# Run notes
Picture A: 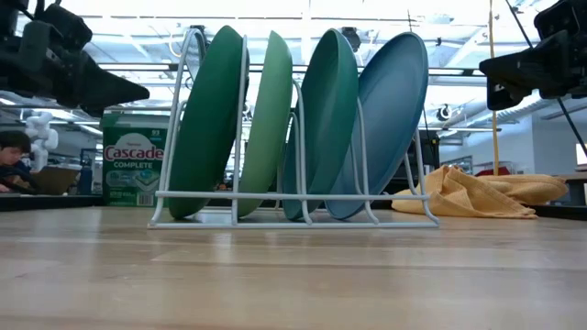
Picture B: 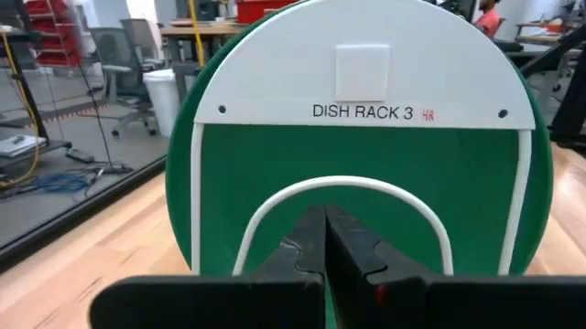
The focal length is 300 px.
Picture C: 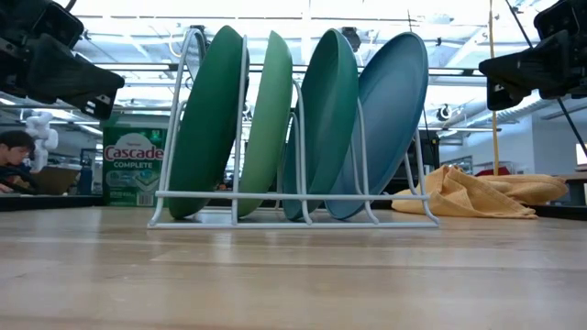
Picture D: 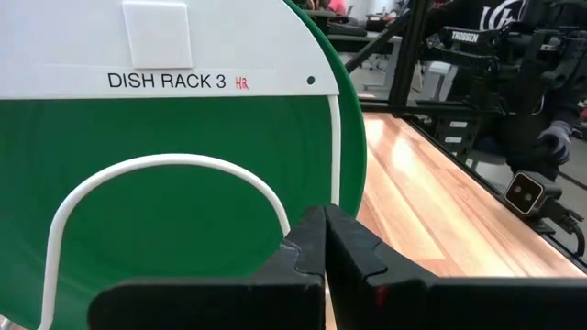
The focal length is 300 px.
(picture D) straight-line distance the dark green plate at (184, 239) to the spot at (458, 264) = 27.7 cm
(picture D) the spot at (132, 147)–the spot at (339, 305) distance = 13.4 cm
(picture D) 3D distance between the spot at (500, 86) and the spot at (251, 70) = 81.6 cm
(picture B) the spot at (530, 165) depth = 17.7 cm
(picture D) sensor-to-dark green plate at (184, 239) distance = 18.2 cm
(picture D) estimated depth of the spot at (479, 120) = 78.0 cm
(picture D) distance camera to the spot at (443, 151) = 57.1 cm
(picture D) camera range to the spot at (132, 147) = 15.7 cm
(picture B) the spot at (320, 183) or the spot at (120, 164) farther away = The spot at (120, 164)
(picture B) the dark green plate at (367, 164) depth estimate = 17.0 cm
